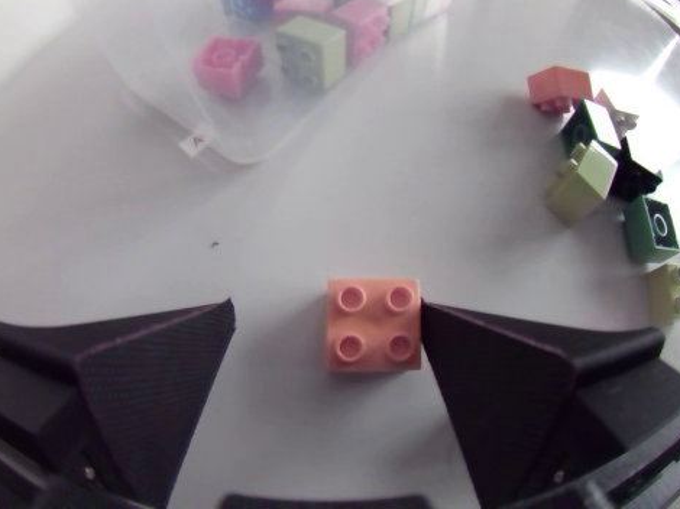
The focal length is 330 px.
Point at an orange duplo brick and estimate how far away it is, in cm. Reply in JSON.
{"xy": [375, 324], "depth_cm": 10.1}
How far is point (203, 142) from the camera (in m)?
0.162
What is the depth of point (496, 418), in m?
0.052
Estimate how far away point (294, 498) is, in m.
0.092
